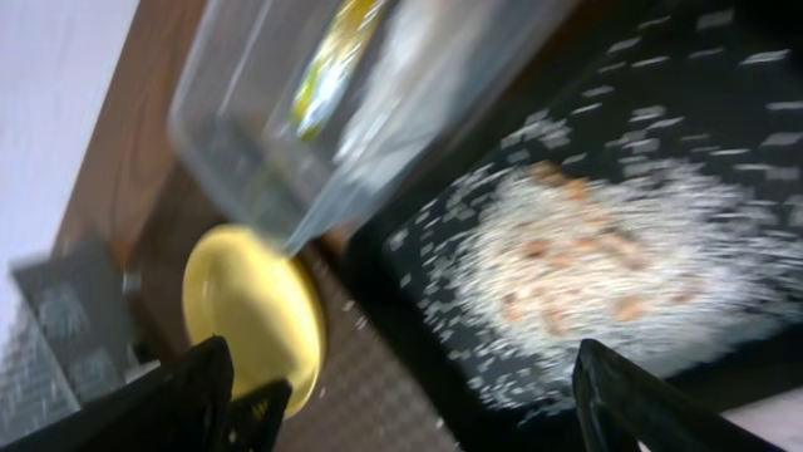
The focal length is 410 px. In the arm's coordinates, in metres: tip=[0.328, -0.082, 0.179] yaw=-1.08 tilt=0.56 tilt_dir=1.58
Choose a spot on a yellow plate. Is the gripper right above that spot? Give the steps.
Yellow plate: at (252, 305)
Where the gripper would land: (542, 236)
Offset right in the image ≈ -0.264 m
Offset up in the image ≈ -0.097 m
Image right, in the arm's axes = (cos(yaw), sin(yaw)) = (cos(-1.08), sin(-1.08)) = (0.471, -0.882)
Image up, in the arm's axes = (-sin(yaw), cos(yaw)) = (0.882, 0.471)
Move = offset right × image right + offset up × image up = -0.264 × (0.471, -0.882) + (-0.097) × (0.882, 0.471) = (-0.210, 0.187) m
New position = tip + move = (0.328, -0.082) + (-0.210, 0.187) = (0.118, 0.105) m
Length of the move = √((-0.210)² + 0.187²) = 0.281 m
Lined up (within 0.02 m)? 0.281 ≥ 0.02, so no
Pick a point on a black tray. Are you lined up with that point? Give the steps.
Black tray: at (759, 371)
Where the gripper would land: (542, 236)
Offset right in the image ≈ 0.112 m
Offset up in the image ≈ -0.058 m
Image right, in the arm's axes = (cos(yaw), sin(yaw)) = (cos(-1.08), sin(-1.08)) = (0.471, -0.882)
Image up, in the arm's axes = (-sin(yaw), cos(yaw)) = (0.882, 0.471)
Move = offset right × image right + offset up × image up = 0.112 × (0.471, -0.882) + (-0.058) × (0.882, 0.471) = (0.002, -0.126) m
New position = tip + move = (0.328, -0.082) + (0.002, -0.126) = (0.330, -0.208) m
Length of the move = √(0.002² + (-0.126)²) = 0.126 m
Lined up (within 0.02 m)? 0.126 ≥ 0.02, so no
